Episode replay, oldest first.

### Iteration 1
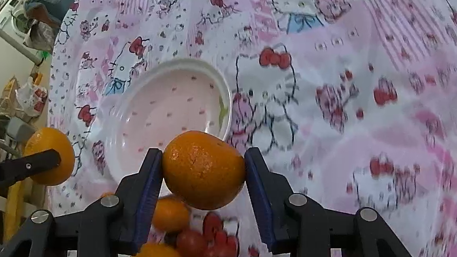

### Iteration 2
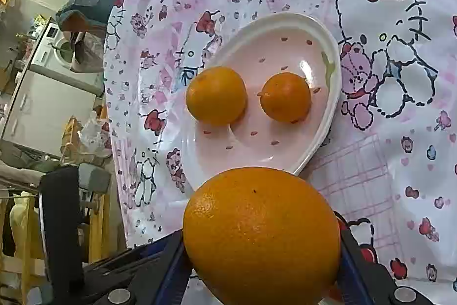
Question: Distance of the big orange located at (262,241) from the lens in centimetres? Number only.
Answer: 9.1

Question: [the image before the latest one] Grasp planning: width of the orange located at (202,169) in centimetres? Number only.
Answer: 4.2

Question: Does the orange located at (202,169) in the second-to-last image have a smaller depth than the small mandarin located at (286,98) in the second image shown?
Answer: yes

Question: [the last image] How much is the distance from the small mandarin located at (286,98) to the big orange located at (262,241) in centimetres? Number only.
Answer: 17.0

